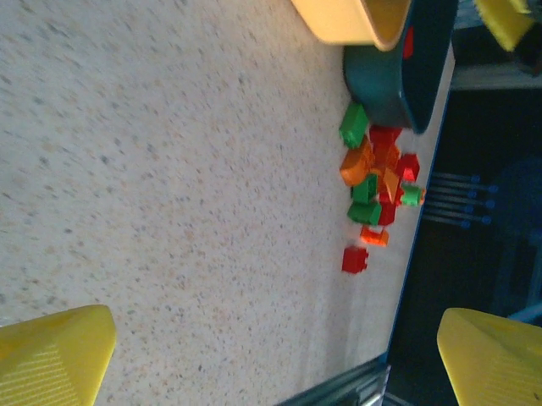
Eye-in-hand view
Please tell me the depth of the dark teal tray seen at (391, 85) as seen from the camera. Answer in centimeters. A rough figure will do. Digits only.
32
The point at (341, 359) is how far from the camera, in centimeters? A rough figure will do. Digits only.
50
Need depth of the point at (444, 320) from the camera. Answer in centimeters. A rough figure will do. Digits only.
9
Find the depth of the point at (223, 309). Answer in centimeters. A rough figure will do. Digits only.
27
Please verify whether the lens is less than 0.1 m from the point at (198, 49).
No.
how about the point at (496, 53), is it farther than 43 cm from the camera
Yes.
